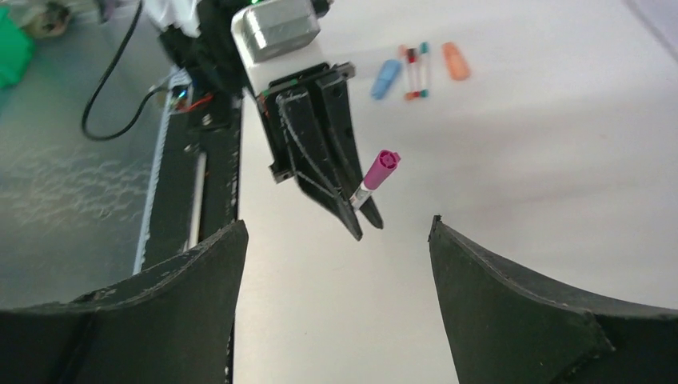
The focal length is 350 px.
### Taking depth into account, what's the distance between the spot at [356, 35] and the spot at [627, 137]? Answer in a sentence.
The actual distance between the spot at [356, 35] and the spot at [627, 137] is close to 457 mm.

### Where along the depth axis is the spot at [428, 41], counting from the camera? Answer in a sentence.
Relative to the camera, the spot at [428, 41] sits at a depth of 613 mm.

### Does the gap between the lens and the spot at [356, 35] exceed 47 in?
no

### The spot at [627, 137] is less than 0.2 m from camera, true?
no

